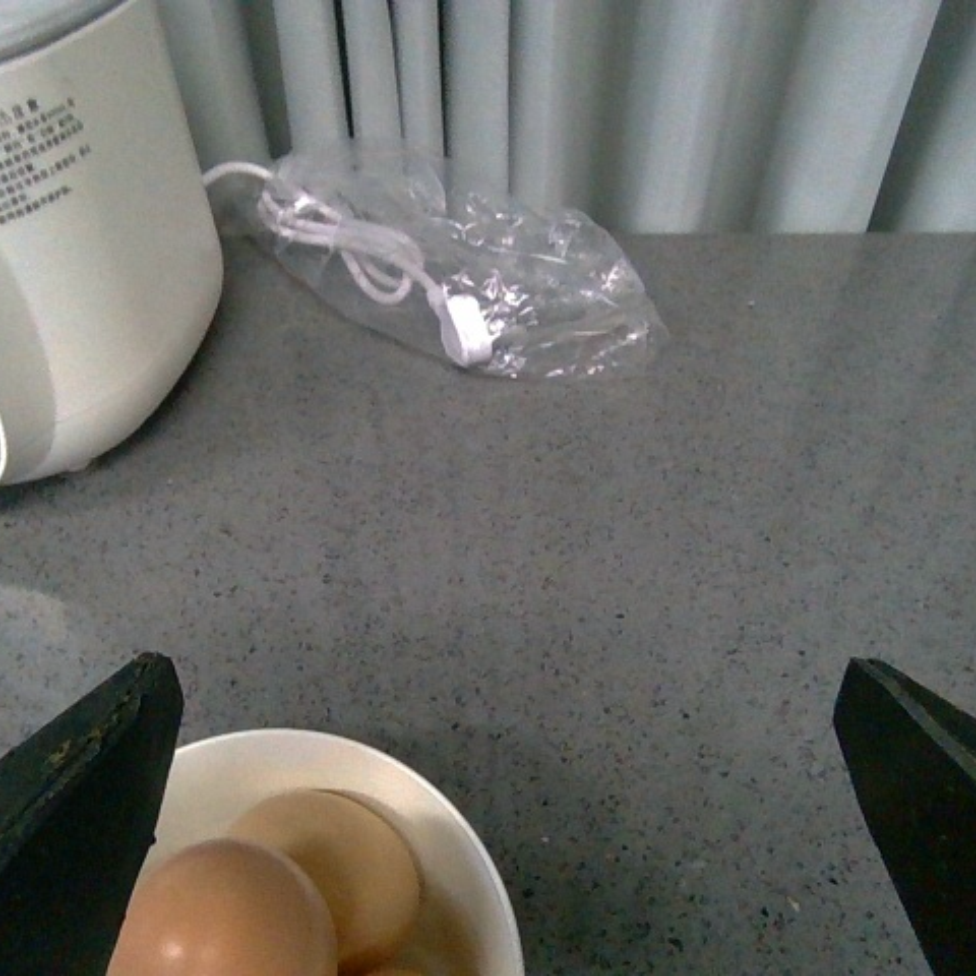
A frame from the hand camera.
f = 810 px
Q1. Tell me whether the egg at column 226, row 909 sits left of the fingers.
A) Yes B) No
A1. A)

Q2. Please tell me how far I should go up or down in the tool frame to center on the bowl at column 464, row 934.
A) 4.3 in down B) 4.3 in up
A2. A)

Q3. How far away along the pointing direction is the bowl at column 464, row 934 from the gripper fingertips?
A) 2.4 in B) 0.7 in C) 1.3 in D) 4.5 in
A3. C)

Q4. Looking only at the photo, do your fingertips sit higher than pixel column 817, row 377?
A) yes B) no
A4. B)

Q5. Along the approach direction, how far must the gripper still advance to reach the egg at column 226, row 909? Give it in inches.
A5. 0.4 in

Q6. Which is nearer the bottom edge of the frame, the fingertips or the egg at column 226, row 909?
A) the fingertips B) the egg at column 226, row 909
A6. B)

